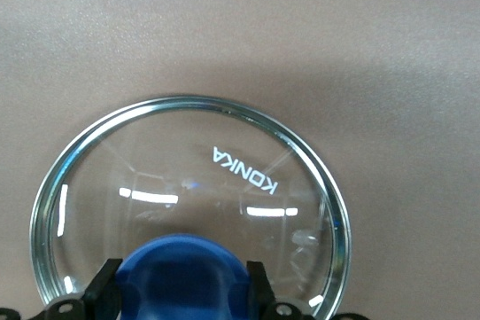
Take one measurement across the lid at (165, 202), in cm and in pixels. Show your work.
Actual span ≈ 16.6 cm
Edge pixels: (38, 193), (346, 215)
Span in the image = √((346 - 38)² + (215 - 193)²) = 309 px
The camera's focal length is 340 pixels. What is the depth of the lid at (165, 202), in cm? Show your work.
Distance = focal length · actual span / span in the image = 340 · 16.6 / 309 = 18.3 cm
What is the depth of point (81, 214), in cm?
18.8
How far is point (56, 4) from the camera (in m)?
0.167
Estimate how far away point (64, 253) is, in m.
0.194
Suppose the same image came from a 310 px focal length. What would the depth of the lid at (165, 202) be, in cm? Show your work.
Distance = focal length · actual span / span in the image = 310 · 16.6 / 309 = 16.7 cm
